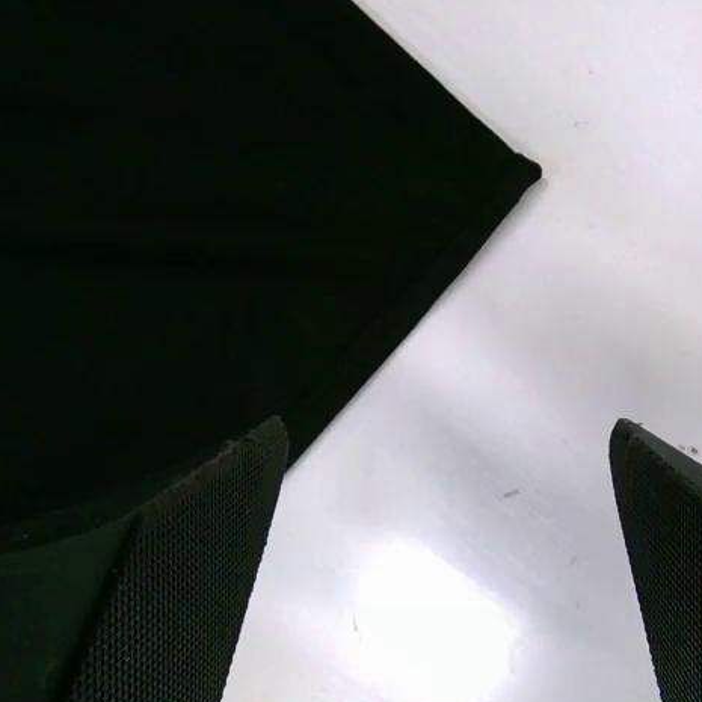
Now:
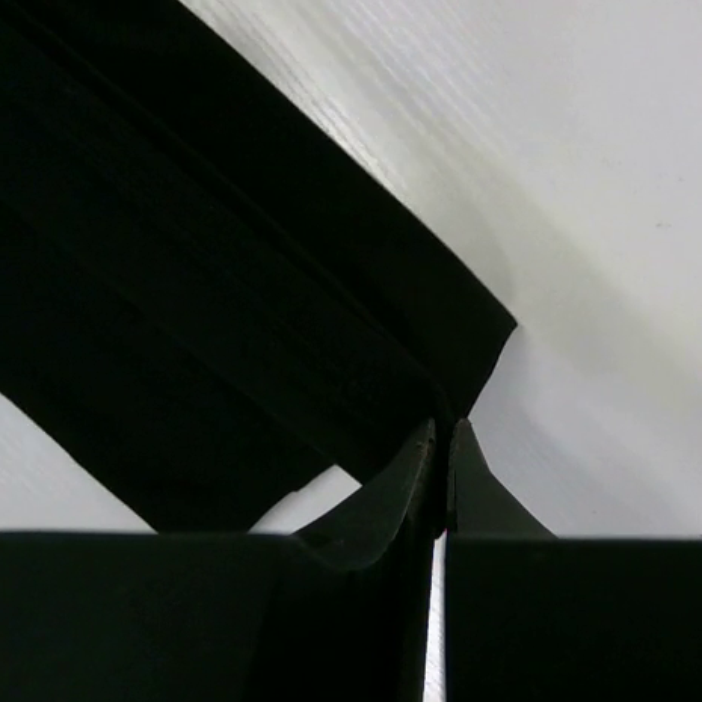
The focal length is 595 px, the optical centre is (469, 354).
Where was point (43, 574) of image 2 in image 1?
on the gripper
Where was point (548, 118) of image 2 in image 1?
[437, 28]
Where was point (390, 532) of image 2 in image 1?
on the gripper
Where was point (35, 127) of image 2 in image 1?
out of view
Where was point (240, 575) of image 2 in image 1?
on the gripper
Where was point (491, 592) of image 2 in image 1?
on the gripper
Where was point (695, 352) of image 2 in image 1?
[639, 253]
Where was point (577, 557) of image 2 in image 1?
on the gripper
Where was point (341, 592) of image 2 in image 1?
on the gripper
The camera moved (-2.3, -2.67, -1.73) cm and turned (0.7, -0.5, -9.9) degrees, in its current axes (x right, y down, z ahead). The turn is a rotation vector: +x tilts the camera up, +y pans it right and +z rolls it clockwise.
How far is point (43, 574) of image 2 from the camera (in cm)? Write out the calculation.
Same point in image 1: it moves with the camera, so can't triangulate
Estimated depth: about 3.3 cm
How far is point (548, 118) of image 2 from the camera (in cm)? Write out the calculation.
Same point in image 1: (437, 28)
Lens distortion: small
Corrected for the turn = (437, 28) rotated by (-0.7, 0.5, 9.9) degrees = (498, 37)
Parallax in y = 37 - 118 = -81 px
Pixels from centre = 37 - 354 = -317 px
Depth = (focal length * move down - pixels from centre * move ahead) / parallax = (595 * (-2.67) - (-317) * (-1.73)) / (-81) = (-1588.65 - 548.41) / (-81) = -2137.06 / (-81) = 26.4 cm
